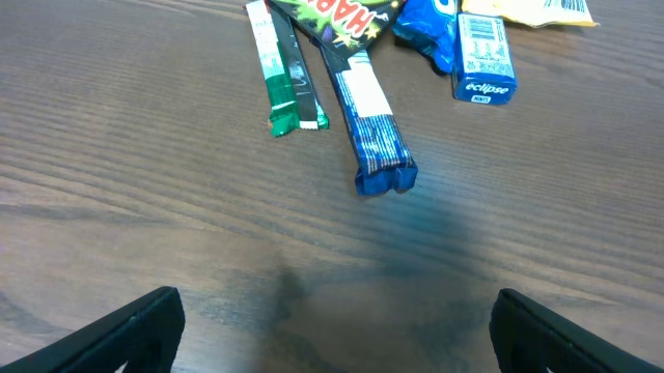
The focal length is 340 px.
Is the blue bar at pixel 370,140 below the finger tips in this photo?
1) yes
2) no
2) no
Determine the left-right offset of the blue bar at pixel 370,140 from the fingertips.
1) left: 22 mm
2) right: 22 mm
2) right: 22 mm
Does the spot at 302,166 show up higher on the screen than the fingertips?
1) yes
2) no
1) yes
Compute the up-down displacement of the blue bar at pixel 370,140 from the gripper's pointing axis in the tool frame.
up: 9 mm
